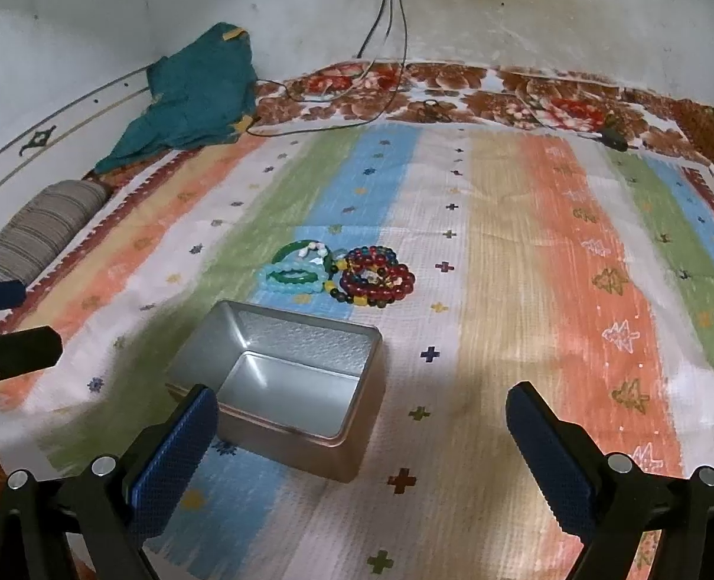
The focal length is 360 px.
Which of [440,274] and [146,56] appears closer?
[440,274]

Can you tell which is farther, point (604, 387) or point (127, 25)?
point (127, 25)

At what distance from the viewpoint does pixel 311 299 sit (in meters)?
0.38

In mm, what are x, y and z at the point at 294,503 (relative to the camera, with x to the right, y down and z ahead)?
(-43, 146, 215)

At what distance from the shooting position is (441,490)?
0.21 m

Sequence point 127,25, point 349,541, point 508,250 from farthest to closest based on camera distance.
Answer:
point 127,25 → point 508,250 → point 349,541

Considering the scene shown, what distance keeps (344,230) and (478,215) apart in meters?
0.17

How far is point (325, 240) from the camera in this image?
44.4 centimetres

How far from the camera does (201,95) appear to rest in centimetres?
84.2

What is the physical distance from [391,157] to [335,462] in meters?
0.52

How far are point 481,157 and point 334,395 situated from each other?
48.7cm

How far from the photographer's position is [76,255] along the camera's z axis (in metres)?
0.53

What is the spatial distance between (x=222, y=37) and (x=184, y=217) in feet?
2.70

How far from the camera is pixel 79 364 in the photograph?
0.33 metres

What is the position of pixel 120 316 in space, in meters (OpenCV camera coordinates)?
(-0.293, 0.032, 0.380)

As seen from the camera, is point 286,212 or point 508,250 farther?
point 286,212

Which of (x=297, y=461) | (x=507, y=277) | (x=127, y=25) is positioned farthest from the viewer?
(x=127, y=25)

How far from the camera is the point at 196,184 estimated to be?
634 millimetres

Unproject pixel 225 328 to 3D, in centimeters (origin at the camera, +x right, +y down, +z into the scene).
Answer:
(-11.1, 3.2, 29.2)

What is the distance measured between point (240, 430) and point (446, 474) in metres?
0.14

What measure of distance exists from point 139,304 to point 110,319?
0.149ft

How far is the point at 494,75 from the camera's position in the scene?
2.580ft

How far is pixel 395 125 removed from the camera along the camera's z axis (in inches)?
28.25
